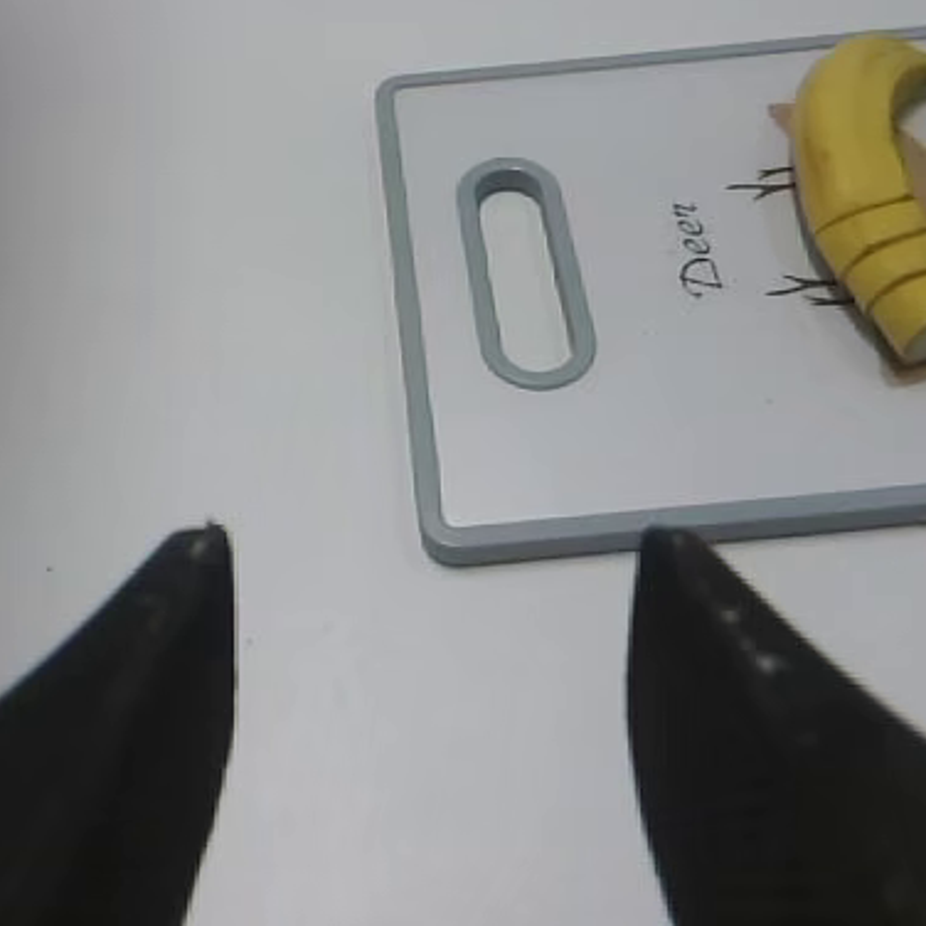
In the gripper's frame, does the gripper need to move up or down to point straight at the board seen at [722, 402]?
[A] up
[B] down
B
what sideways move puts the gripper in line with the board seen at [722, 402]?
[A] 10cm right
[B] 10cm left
A
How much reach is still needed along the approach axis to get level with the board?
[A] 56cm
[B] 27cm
B
